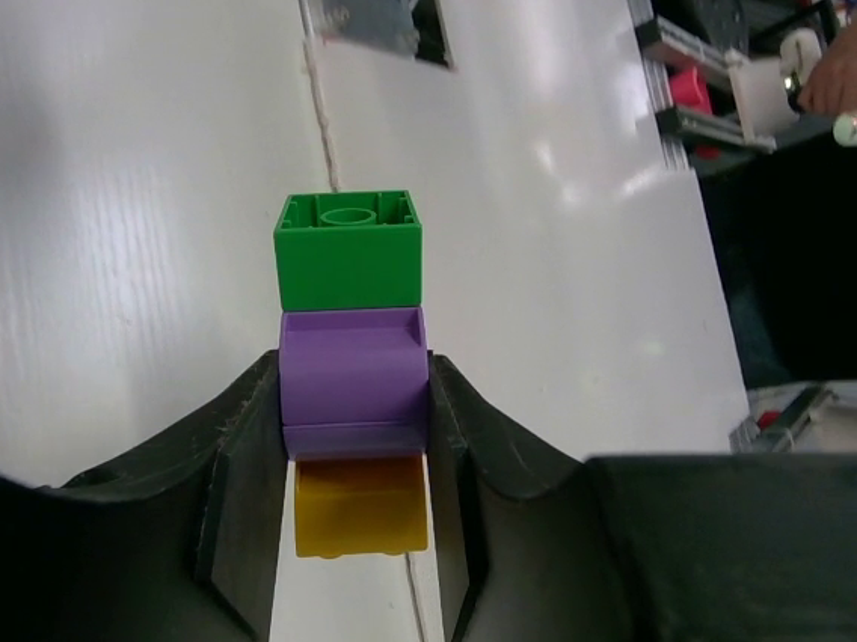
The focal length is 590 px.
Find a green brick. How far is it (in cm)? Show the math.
Location: (347, 246)
Opposite edges: (276, 253), (421, 247)
Apparent size = √((421 - 276)² + (253 - 247)²) = 145 px
True size ≈ 3.1 cm
Distance = focal length · true size / apparent size = 590 · 3.1 / 145 = 12.6 cm
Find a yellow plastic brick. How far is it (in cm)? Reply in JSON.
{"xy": [358, 507], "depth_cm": 13.9}
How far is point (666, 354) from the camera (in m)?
0.587
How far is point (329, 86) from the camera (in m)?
0.335
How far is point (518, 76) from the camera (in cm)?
48.3
